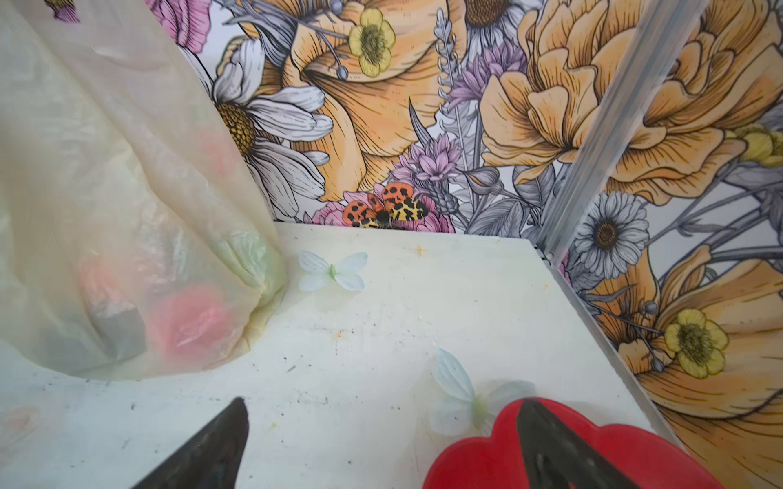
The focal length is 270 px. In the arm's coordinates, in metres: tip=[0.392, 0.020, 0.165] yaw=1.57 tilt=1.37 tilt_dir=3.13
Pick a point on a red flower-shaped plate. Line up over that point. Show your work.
Red flower-shaped plate: at (478, 461)
Going straight down, the gripper lands: below the picture
Error right in the picture ≈ 0.077 m
Error up in the picture ≈ 0.026 m
Picture right, in the arm's axes = (cos(yaw), sin(yaw)) = (cos(1.57), sin(1.57)) = (0.001, 1.000)
Picture up, in the arm's axes = (-sin(yaw), cos(yaw)) = (-1.000, 0.001)
Move = error right × picture right + error up × picture up = 0.077 × (0.001, 1.000) + 0.026 × (-1.000, 0.001) = (-0.026, 0.077) m
Goal = tip + move = (0.392, 0.020) + (-0.026, 0.077) = (0.366, 0.097) m
Length of the move = √((-0.026)² + 0.077²) = 0.081 m
Lined up before the move (within 0.02 m)? 0.081 ≥ 0.02, so no
